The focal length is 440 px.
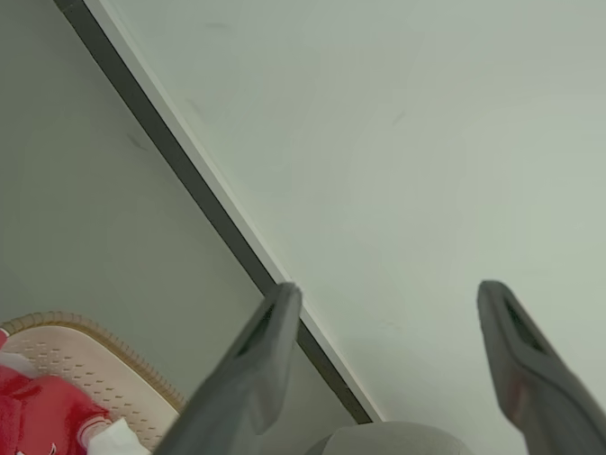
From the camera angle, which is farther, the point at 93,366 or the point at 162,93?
the point at 162,93

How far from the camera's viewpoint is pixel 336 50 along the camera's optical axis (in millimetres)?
598

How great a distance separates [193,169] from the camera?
75.7cm

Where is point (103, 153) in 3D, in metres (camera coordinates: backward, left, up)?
(-0.675, 0.275, 0.102)

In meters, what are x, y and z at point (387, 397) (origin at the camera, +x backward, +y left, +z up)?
(-0.944, -0.189, -0.382)

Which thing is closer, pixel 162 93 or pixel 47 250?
pixel 47 250

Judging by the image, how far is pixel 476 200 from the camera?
0.644m

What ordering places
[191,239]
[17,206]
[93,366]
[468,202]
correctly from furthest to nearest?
[191,239] → [468,202] → [17,206] → [93,366]

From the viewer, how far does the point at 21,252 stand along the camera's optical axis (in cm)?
53.7

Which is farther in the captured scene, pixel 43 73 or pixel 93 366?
pixel 43 73

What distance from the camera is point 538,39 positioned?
20.17 inches

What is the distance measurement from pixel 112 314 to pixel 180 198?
9.47 inches

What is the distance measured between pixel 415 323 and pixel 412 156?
1.098 feet

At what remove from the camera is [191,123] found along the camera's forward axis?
2.367 ft

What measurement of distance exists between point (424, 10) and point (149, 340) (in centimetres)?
56.2

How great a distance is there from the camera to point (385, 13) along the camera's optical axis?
1.827 ft

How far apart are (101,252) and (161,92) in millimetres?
255

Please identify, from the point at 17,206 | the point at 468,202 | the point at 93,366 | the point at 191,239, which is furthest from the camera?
the point at 191,239

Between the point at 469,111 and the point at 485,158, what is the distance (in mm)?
73

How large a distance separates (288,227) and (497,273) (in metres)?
0.365

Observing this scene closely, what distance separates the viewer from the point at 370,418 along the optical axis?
3.168ft

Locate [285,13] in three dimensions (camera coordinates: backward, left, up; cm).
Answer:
(-59.6, 1.9, 27.5)

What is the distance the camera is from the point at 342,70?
1.999ft
